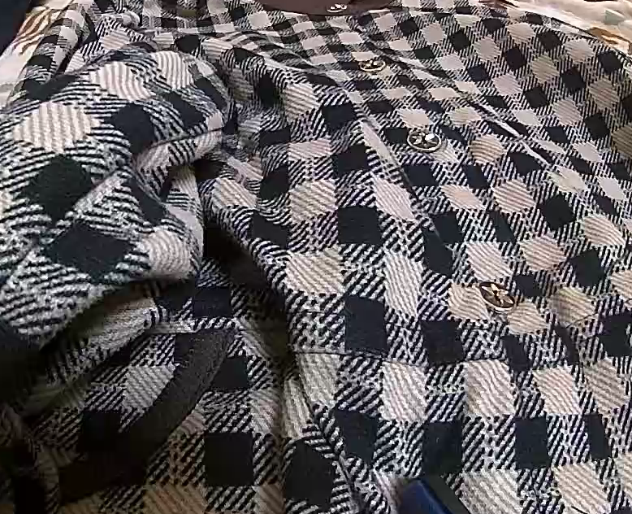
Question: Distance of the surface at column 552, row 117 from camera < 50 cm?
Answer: Yep.

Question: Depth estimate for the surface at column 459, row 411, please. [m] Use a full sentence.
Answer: From the viewpoint of this photo, the surface at column 459, row 411 is 0.109 m away.

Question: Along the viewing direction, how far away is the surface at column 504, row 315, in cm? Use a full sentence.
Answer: The distance between the lens and the surface at column 504, row 315 is 13.3 cm.

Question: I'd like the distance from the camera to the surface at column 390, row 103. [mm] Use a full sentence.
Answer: From where the picture was taken, the surface at column 390, row 103 is about 217 mm away.

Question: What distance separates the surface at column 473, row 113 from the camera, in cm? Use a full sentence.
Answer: The surface at column 473, row 113 is at a depth of 20.9 cm.

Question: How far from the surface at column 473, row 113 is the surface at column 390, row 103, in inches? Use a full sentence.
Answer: The surface at column 390, row 103 and the surface at column 473, row 113 are 1.5 in apart.

